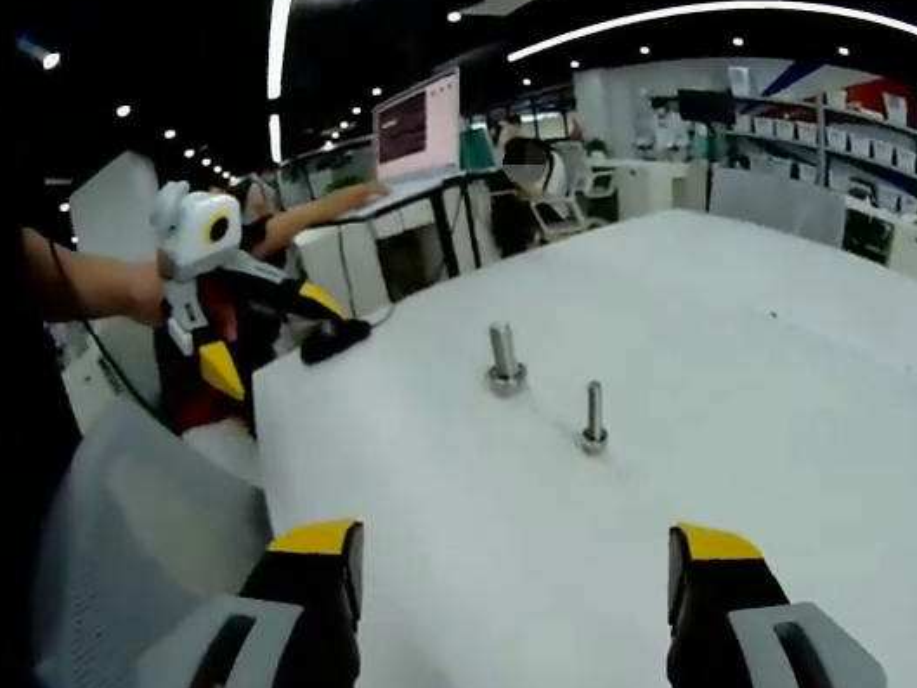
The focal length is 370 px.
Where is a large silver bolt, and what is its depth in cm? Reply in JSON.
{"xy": [508, 371], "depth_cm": 33.3}
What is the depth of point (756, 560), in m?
0.072
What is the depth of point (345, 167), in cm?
397.1
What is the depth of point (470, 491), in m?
0.254
